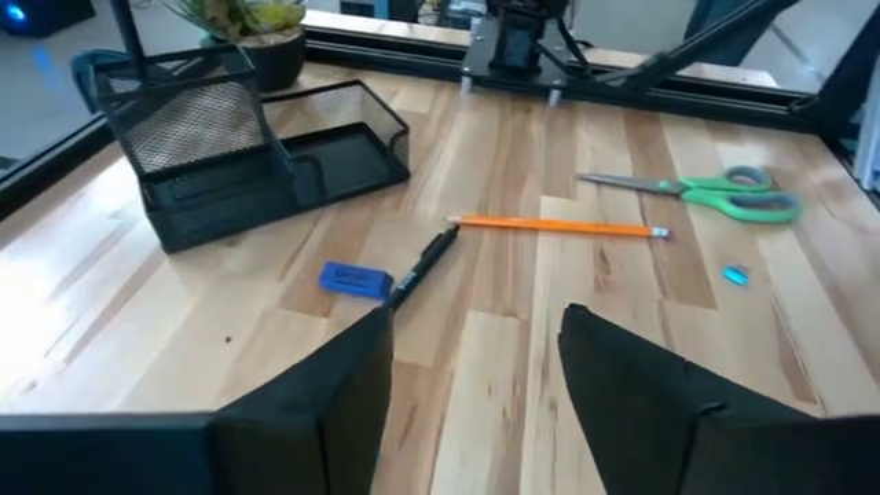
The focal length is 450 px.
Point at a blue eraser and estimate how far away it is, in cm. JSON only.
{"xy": [347, 279], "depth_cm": 30.4}
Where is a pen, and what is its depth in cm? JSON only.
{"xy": [442, 242], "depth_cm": 33.5}
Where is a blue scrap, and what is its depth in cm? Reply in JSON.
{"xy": [734, 272], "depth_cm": 33.6}
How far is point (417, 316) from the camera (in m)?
0.294
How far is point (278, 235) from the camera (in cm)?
33.8
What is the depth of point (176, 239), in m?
0.315
